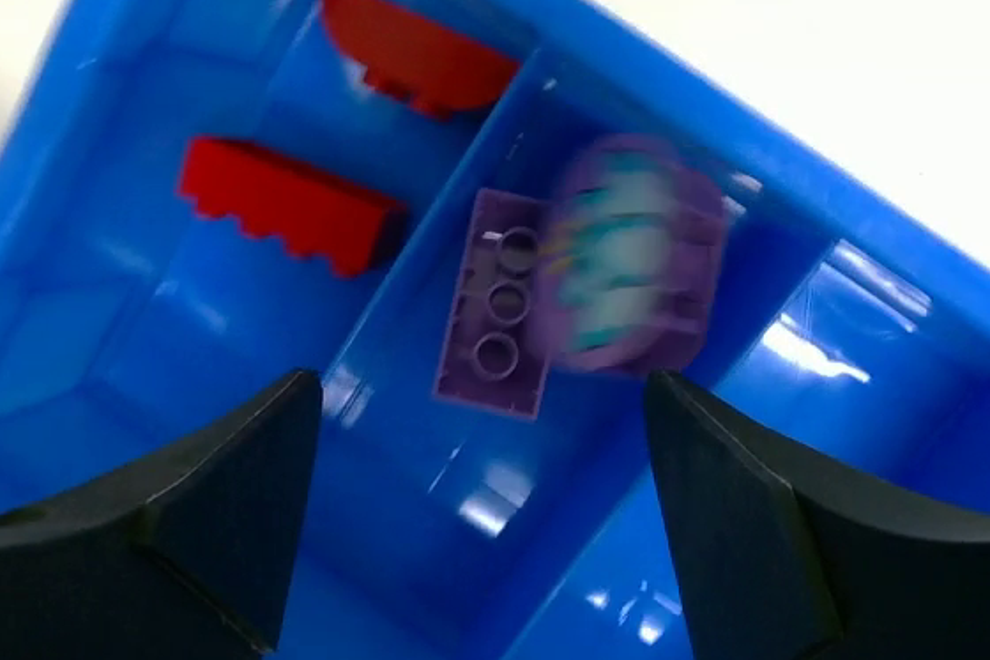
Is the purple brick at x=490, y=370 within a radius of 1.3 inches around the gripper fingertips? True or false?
false

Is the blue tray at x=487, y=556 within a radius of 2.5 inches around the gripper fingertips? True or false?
false

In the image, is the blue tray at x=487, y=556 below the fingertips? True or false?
true

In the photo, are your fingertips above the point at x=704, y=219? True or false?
false

